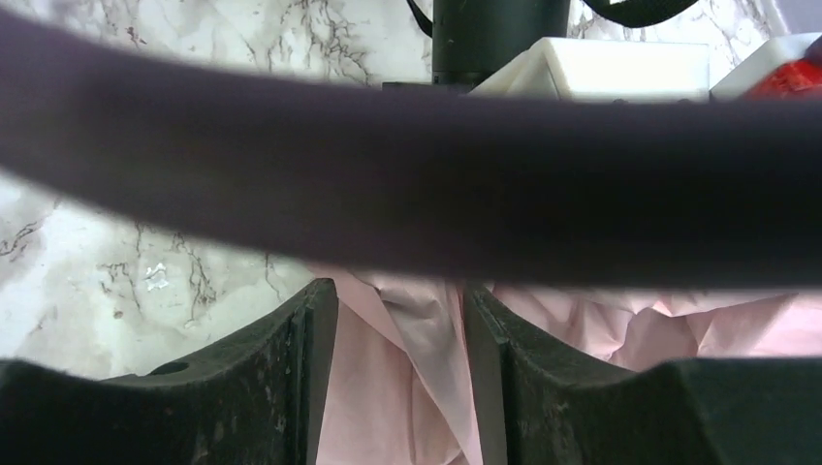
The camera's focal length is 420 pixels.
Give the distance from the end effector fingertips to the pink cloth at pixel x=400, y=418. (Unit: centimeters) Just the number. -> 11.7
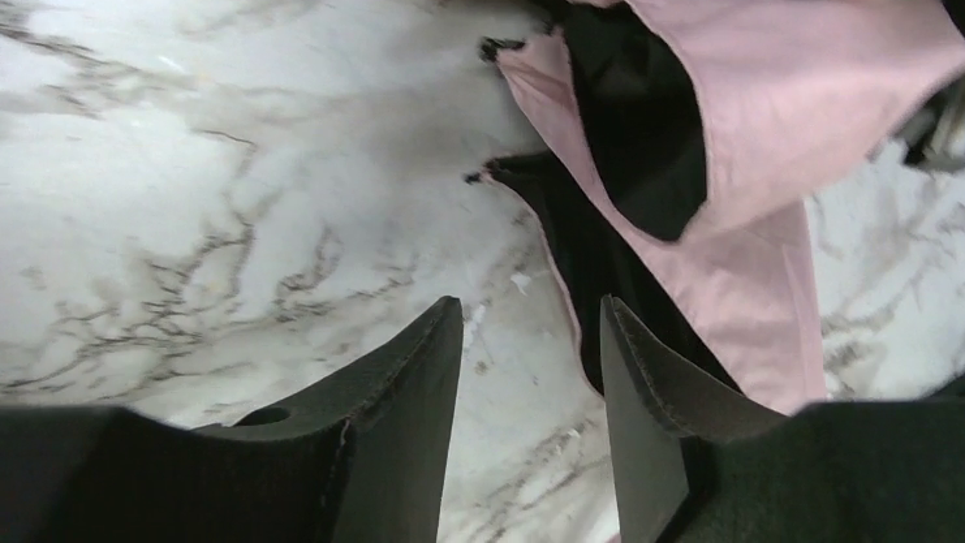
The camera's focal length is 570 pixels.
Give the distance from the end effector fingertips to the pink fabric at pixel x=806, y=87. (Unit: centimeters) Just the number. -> 8.5
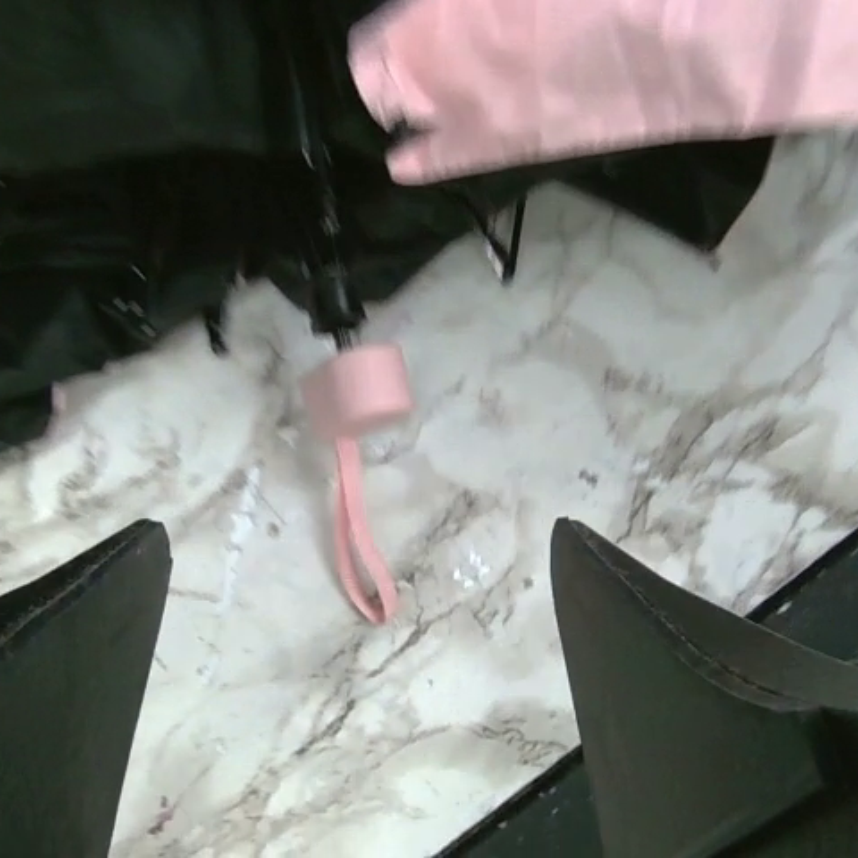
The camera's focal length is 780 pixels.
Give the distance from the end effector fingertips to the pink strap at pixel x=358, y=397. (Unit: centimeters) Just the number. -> 10.9
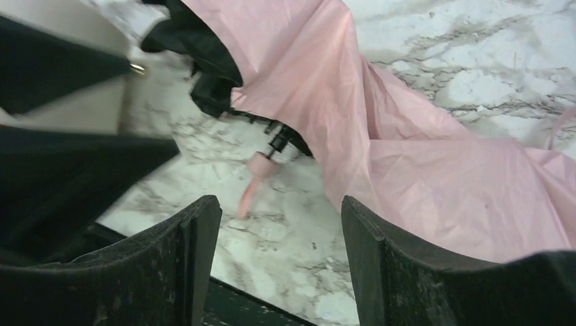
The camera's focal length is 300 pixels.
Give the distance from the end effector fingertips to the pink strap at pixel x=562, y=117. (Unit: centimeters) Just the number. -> 35.0
